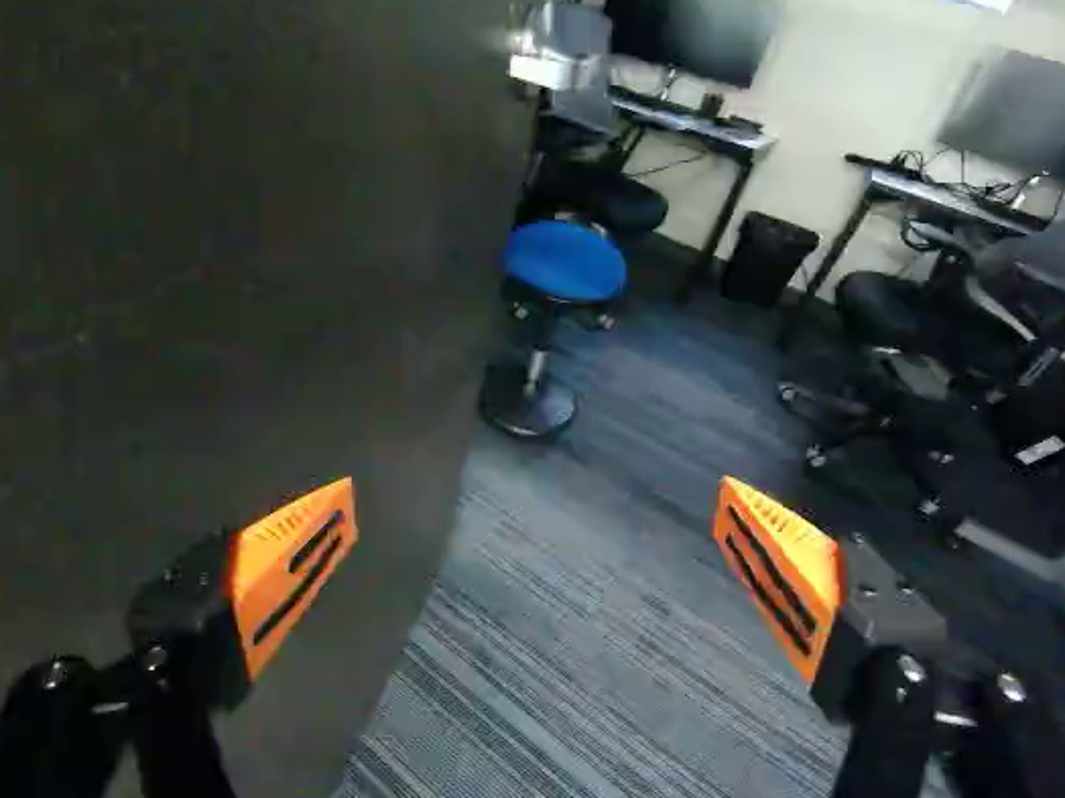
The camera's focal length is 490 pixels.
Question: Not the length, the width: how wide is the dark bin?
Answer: 0.31 m

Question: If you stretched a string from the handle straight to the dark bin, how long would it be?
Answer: 2.36 m

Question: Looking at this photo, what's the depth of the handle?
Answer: 0.42 m

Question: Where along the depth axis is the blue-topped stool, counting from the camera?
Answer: 1.20 m

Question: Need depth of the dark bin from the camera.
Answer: 2.42 m

